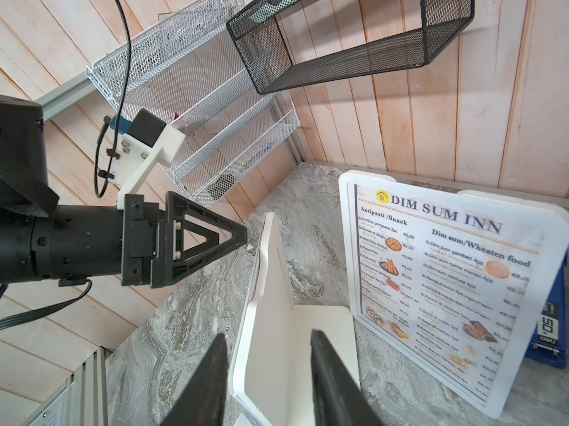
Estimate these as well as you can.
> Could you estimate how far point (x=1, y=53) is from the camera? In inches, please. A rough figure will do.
14
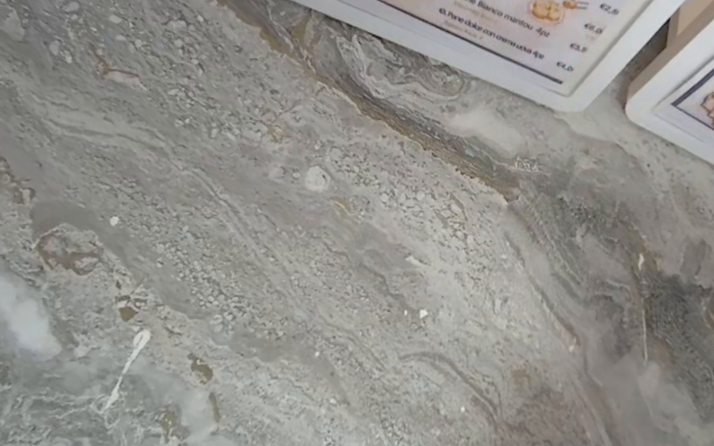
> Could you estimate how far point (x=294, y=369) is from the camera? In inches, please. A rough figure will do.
10
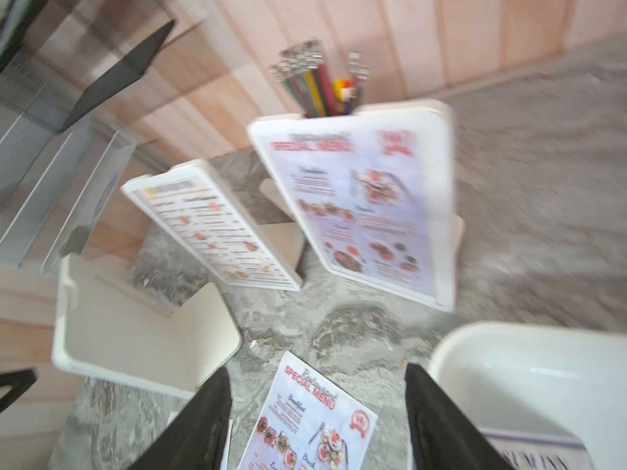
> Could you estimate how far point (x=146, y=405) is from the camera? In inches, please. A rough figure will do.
19
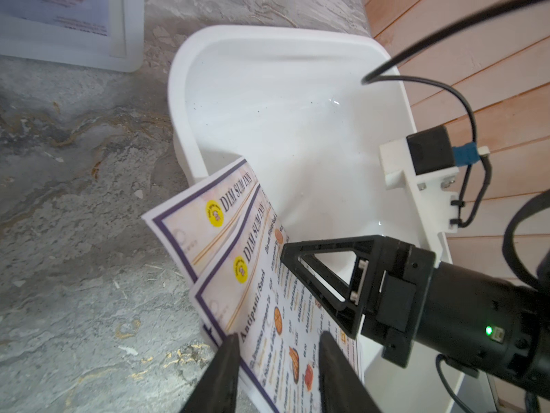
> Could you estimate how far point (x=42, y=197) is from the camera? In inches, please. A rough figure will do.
5
